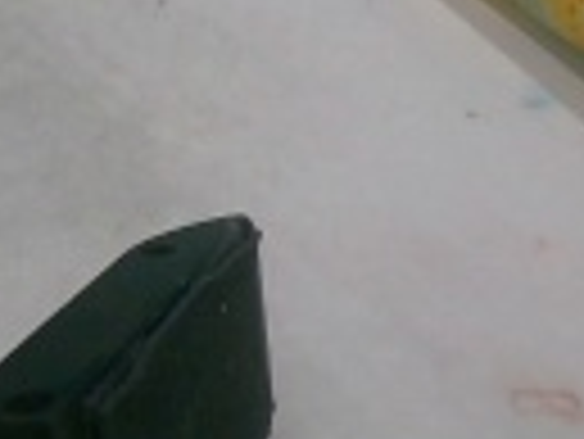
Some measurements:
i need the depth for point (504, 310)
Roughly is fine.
20 cm
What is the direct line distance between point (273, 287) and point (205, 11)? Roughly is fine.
10 cm
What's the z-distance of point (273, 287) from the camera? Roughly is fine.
20 cm
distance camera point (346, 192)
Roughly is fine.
22 cm
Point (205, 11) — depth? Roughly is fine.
27 cm
